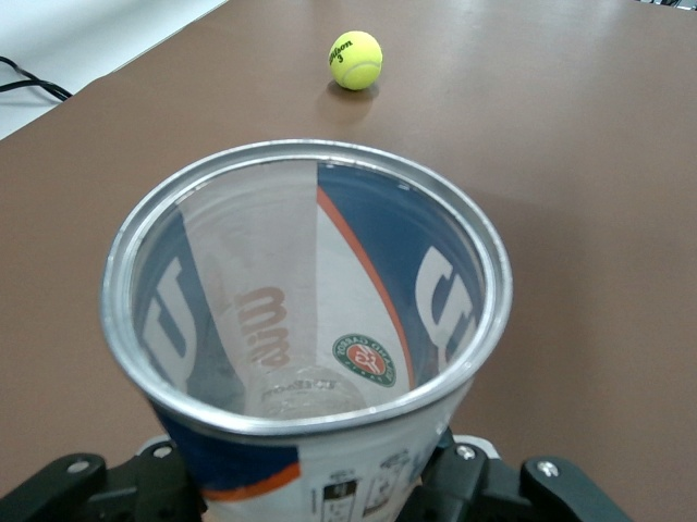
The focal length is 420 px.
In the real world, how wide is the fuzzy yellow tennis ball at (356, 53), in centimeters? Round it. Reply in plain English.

The true width of the fuzzy yellow tennis ball at (356, 53) is 6 centimeters.

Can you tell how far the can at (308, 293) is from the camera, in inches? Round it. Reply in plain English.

The can at (308, 293) sits 6 inches from the camera.

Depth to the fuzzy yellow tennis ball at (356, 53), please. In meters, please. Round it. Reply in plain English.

The camera is separated from the fuzzy yellow tennis ball at (356, 53) by 0.50 meters.

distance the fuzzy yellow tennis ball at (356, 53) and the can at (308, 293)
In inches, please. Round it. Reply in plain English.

distance from the fuzzy yellow tennis ball at (356, 53) to the can at (308, 293) is roughly 17 inches

